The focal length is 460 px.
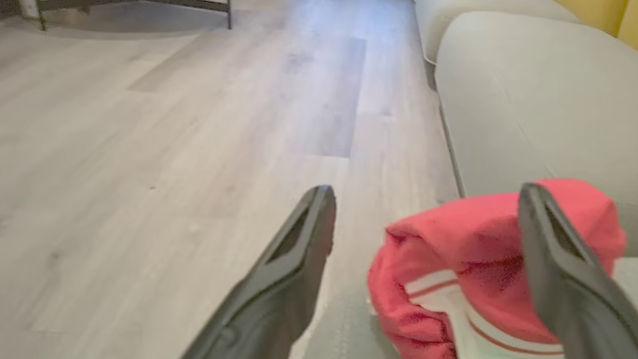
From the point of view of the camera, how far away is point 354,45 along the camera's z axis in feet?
7.150

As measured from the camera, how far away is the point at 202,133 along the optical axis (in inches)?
54.54

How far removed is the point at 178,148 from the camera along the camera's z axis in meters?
1.319

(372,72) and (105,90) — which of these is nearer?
(105,90)

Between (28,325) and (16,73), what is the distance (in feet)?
3.754

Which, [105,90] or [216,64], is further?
[216,64]

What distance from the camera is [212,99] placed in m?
1.592

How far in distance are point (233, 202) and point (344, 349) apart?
768mm

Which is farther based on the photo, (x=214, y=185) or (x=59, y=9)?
(x=59, y=9)

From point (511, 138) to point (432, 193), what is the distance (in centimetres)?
43.0

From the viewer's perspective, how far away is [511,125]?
749mm

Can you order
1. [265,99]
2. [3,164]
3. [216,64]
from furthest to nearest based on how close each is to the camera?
[216,64], [265,99], [3,164]

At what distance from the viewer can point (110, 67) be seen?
1778mm

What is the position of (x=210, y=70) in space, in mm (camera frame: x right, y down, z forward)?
(-389, -400, 1800)

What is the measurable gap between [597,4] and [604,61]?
68.1 centimetres

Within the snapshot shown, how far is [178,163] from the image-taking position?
4.112ft

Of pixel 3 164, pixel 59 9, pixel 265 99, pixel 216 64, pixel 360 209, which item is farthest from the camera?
pixel 59 9

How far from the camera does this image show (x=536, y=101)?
2.544ft

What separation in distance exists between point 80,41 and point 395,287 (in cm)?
201.5

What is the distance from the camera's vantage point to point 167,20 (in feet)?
7.565

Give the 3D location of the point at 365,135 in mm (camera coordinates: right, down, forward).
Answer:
(139, -128, 1404)

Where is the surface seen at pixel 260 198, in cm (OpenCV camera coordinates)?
(-12.7, 4.1, 113.6)

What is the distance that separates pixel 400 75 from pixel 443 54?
1.385ft
